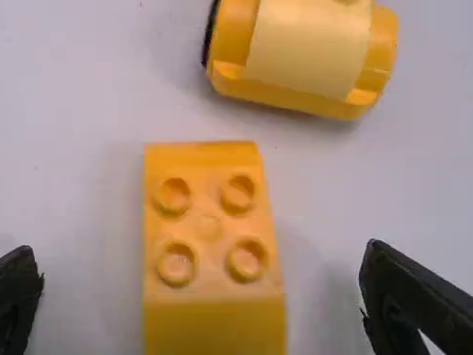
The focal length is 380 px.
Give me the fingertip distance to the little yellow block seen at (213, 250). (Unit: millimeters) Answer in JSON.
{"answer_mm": 12}
